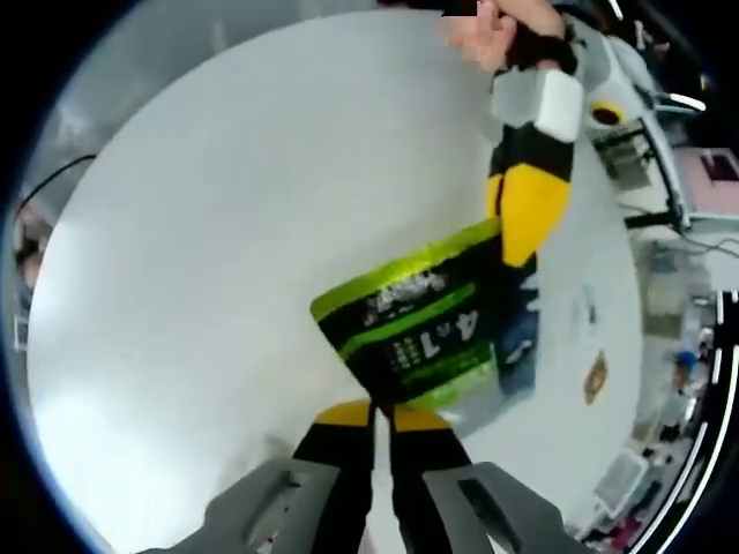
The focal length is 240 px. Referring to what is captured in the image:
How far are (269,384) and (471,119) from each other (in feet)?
0.816

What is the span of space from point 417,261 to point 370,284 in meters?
0.020

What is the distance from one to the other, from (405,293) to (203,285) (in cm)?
11.5

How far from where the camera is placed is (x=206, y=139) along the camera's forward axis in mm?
109

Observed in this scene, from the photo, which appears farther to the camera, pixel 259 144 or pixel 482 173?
pixel 482 173

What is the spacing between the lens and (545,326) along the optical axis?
0.186 m

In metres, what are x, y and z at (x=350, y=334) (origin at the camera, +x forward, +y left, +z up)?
(0.095, 0.013, -0.018)

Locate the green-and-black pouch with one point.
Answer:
(433, 329)

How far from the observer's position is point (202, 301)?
4.51 inches

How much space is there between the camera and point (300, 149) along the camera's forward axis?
128 millimetres

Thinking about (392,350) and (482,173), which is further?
(482,173)

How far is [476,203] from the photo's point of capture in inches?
6.37

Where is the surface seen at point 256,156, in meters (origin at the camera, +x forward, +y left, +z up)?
(0.121, 0.079, 0.082)

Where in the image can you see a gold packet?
(595, 376)

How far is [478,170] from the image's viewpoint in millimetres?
163

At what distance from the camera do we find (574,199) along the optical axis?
204 mm

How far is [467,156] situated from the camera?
160mm

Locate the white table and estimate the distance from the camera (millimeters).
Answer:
(231, 231), 119 millimeters

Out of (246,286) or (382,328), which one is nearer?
(382,328)

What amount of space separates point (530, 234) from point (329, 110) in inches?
5.75
